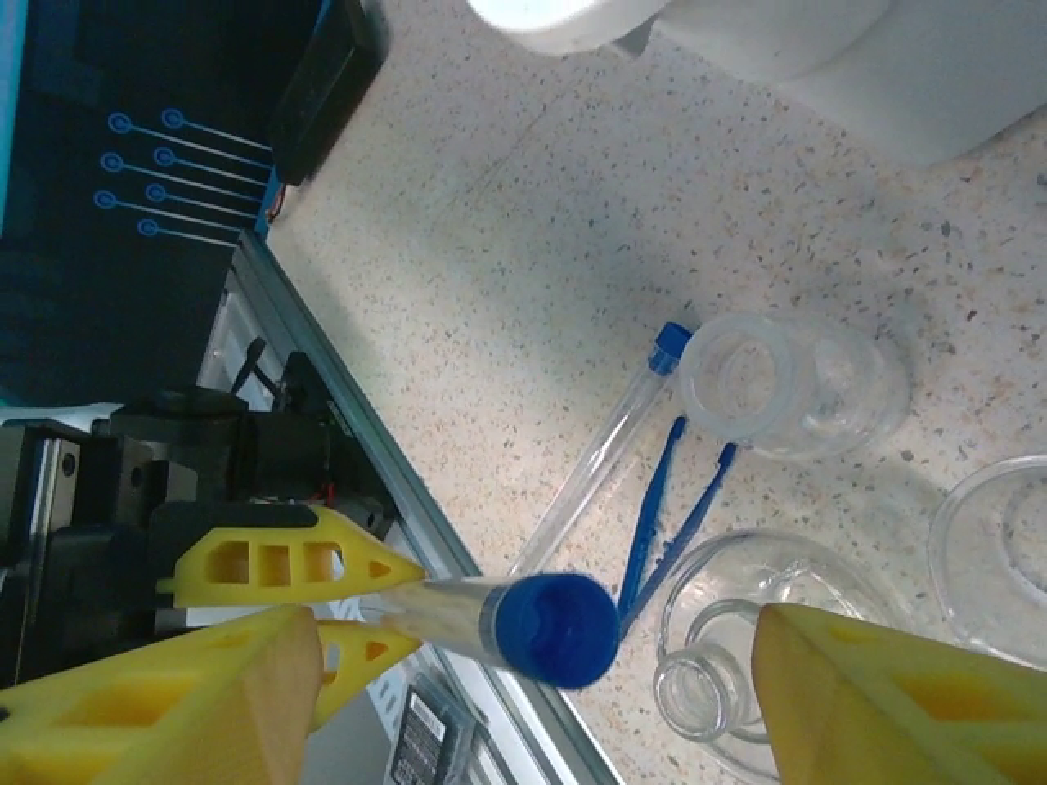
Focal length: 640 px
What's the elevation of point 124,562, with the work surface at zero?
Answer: Its height is 19.8 cm.
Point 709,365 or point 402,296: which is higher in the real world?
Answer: It's point 709,365.
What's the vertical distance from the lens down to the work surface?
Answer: It's 23.6 cm up.
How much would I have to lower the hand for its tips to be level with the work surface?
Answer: I'd estimate 16.9 cm.
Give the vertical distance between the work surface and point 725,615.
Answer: Its height is 5.8 cm.
